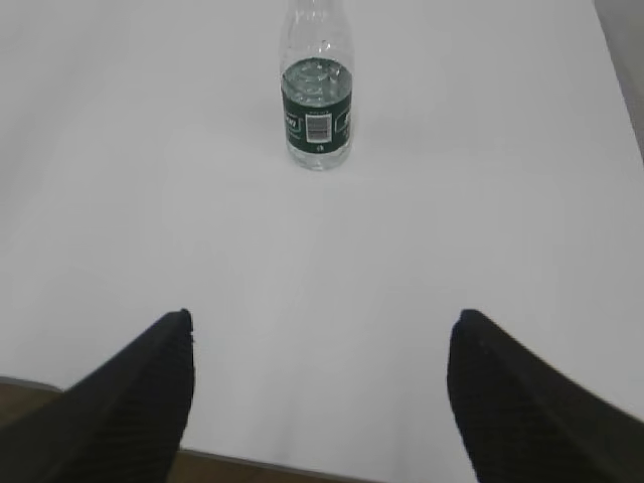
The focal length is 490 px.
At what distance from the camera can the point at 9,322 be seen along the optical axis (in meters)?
0.367

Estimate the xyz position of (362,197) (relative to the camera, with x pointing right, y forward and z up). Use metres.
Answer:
(0.034, 0.435, 0.022)

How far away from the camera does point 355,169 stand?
45.4cm

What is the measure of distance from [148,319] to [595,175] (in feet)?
1.310

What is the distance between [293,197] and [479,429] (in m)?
0.347

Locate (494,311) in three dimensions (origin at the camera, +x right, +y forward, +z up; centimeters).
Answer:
(12.7, 37.0, -6.6)

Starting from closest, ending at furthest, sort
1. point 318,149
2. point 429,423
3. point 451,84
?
point 429,423 < point 318,149 < point 451,84

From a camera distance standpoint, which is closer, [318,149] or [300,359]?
[300,359]

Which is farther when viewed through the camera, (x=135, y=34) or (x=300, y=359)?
(x=135, y=34)

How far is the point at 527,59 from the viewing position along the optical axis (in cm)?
54.6

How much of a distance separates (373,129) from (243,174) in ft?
0.446

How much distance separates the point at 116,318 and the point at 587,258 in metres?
0.367

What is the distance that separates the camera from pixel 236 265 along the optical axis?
0.395 metres

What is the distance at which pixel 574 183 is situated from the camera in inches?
17.42

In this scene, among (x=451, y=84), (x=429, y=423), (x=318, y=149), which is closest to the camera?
(x=429, y=423)

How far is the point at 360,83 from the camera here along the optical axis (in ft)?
1.720

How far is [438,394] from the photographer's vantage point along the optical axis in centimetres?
33.4

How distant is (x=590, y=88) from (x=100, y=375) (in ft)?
1.834

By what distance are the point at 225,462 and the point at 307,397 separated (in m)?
0.064

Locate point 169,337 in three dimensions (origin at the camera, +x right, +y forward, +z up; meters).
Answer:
(-0.032, 0.102, -0.024)

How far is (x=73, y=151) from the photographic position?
46.7 cm

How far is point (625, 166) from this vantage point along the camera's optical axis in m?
0.453

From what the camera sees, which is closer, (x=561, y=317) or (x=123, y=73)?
(x=561, y=317)
